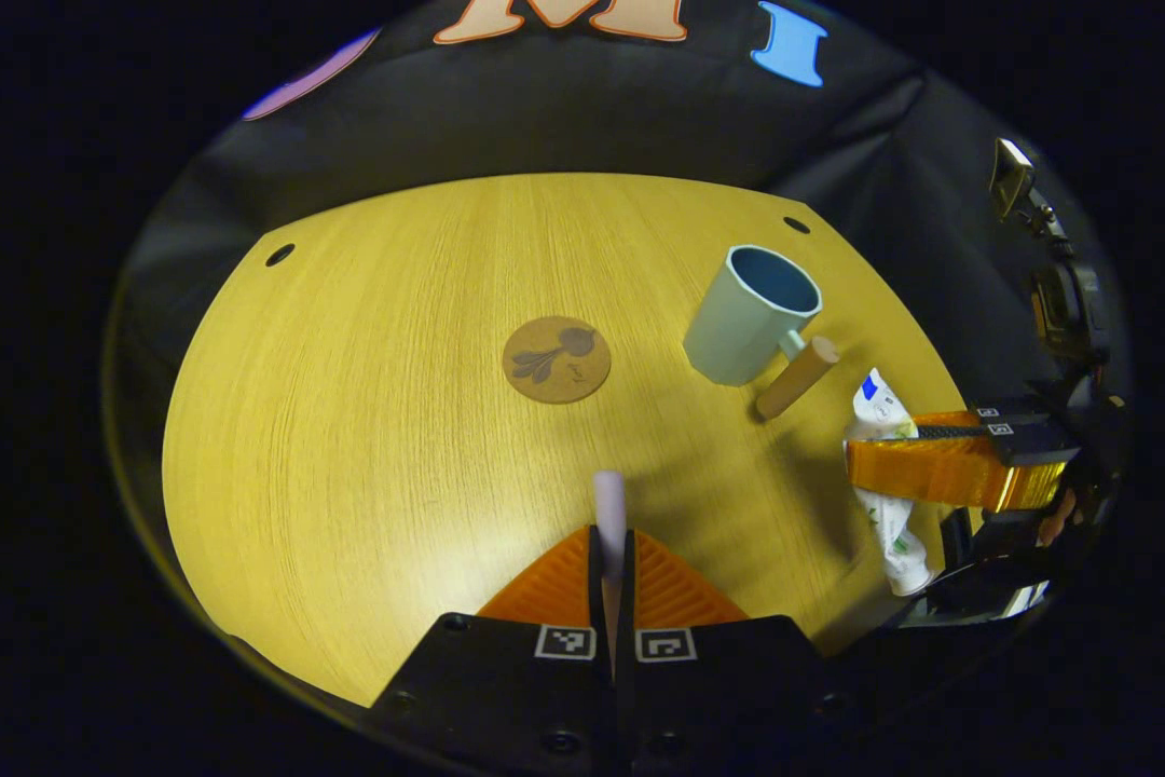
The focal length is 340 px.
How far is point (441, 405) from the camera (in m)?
0.218
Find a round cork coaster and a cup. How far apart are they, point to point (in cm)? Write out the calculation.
Round cork coaster: pixel (557, 359), depth ≈ 25.6 cm
Cup: pixel (734, 349), depth ≈ 23.4 cm
Offset across the image ≈ 12.9 cm
Depth offset = 25.6 - 23.4 = 2.2 cm
Straight-line distance = sqrt(offset across the image^2 + depth offset^2) = sqrt(12.9^2 + 2.2^2) = 13.1 cm
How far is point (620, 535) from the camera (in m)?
0.133
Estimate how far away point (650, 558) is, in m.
0.118
